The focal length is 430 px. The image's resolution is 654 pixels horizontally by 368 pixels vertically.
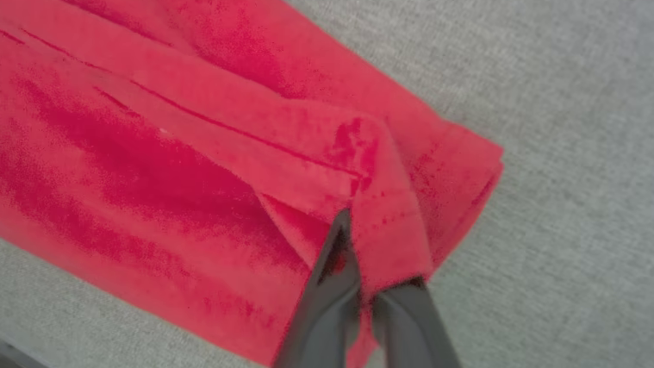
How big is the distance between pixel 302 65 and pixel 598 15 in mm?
103

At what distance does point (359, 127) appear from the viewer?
12.4cm

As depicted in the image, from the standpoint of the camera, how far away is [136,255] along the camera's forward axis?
6.00 inches

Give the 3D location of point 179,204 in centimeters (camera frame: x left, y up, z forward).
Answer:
(5.1, -0.7, 15.0)

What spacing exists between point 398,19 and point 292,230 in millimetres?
80

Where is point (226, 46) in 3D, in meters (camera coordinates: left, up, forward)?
(0.034, 0.047, 0.148)

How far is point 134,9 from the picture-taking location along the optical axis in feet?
0.49

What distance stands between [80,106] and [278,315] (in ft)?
0.33

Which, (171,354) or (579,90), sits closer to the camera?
(579,90)

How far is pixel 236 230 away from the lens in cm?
14.6

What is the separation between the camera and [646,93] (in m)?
0.14

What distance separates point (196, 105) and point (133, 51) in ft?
0.09

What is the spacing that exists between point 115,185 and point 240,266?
5.3 cm

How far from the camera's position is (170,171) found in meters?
0.15

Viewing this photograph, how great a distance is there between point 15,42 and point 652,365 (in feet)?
0.83

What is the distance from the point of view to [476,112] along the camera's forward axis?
0.470 feet

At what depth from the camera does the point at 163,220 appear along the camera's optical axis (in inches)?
5.88

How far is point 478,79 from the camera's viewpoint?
0.469 feet

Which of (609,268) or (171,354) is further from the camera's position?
(171,354)

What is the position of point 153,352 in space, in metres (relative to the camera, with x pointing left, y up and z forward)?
(0.069, -0.067, 0.171)
